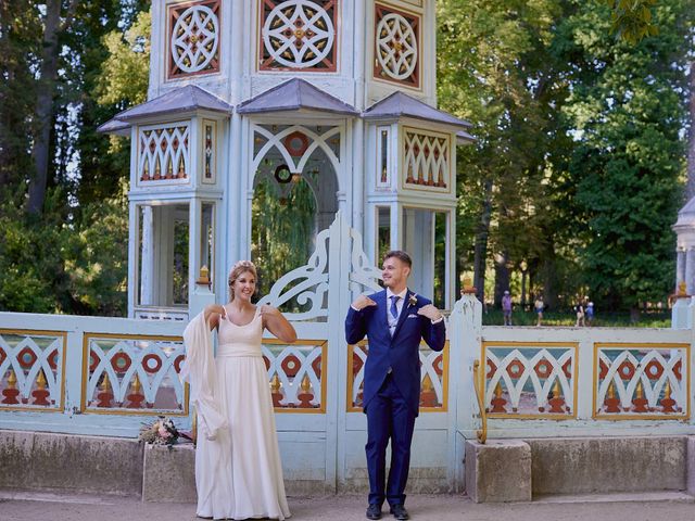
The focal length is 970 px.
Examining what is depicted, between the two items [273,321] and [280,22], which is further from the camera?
[280,22]

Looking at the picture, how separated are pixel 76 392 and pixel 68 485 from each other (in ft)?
2.43

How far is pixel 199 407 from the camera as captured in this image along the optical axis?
6750 mm

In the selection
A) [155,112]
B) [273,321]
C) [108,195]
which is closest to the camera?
[273,321]

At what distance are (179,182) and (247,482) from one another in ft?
14.5

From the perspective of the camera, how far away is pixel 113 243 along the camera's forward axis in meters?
28.2

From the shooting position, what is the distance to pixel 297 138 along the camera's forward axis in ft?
35.3

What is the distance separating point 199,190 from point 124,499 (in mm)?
3776

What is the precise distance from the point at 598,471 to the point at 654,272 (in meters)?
33.7

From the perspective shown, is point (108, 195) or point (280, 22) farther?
point (108, 195)

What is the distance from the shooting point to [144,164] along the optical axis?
10.8 metres

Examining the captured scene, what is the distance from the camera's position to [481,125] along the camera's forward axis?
1352 inches

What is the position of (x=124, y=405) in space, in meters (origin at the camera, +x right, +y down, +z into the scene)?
(-1.81, 1.17, 7.81)

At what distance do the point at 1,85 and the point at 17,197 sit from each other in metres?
3.46

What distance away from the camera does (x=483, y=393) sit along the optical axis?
773 centimetres

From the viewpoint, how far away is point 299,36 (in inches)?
412

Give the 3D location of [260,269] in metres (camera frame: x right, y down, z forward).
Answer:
(-1.39, 0.15, 15.32)

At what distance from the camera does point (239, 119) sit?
33.9ft

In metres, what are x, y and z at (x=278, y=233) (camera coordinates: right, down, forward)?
(-0.97, -0.38, 13.63)

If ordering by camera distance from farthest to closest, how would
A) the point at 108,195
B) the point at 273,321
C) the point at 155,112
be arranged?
the point at 108,195 → the point at 155,112 → the point at 273,321

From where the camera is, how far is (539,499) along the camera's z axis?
7.64m

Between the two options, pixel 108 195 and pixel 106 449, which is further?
pixel 108 195

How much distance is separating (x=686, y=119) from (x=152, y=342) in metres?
36.8
